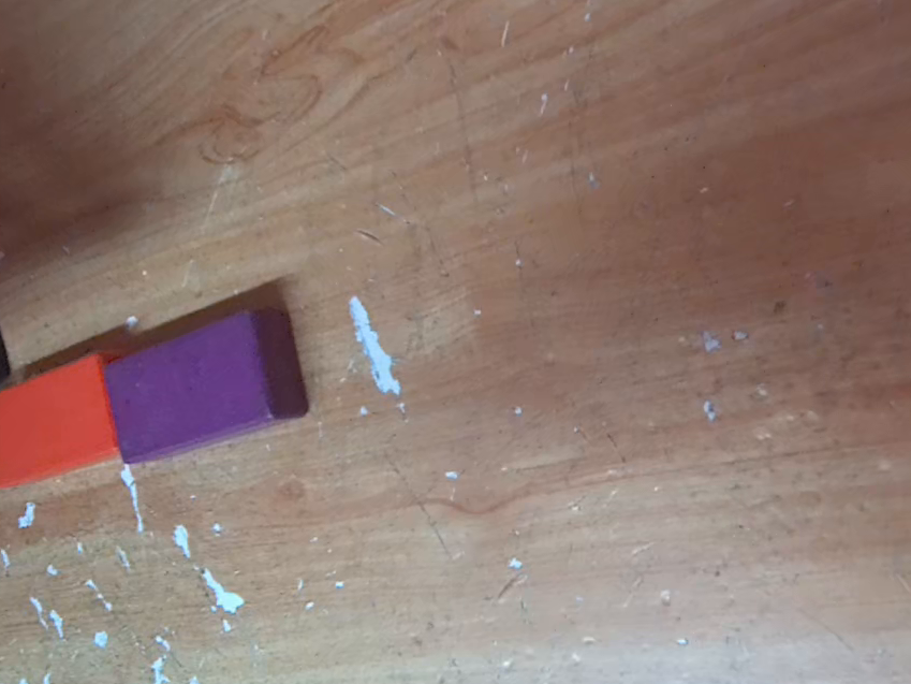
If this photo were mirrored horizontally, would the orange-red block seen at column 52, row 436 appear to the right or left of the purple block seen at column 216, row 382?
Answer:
right
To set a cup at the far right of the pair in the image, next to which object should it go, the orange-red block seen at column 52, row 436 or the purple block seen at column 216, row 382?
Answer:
the purple block
